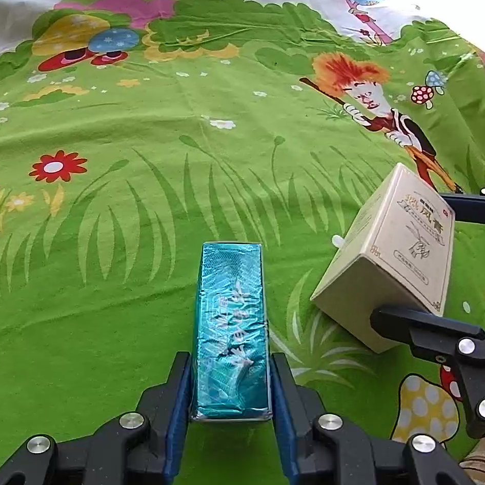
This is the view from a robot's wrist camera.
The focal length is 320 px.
is the slim teal box at (x=231, y=329) over 0.43 inches wide
Reply YES or NO. -> YES
i need the depth for the bright green cartoon tablecloth at (x=142, y=190) -> 7.1 inches
How far into the scene is the cream box at (x=393, y=257), counting from the camera? -> 4.9 inches
What's the depth of the slim teal box at (x=231, y=329) in this frame? -> 4.2 inches
